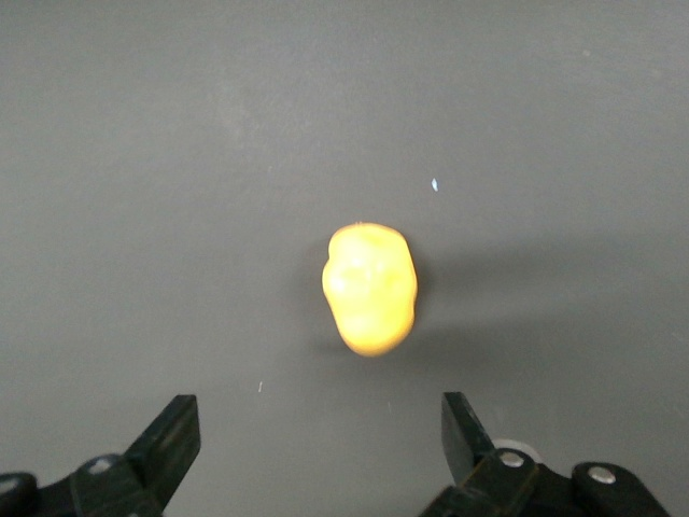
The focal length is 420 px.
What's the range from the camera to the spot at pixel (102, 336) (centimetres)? 34.6 centimetres
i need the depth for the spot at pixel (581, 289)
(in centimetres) 32.8 centimetres
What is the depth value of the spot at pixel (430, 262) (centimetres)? 32.9 centimetres
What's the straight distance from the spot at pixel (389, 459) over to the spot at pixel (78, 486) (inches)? 11.8 inches
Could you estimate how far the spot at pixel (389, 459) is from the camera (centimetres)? 35.7 centimetres
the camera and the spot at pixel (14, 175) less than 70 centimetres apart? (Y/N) Y
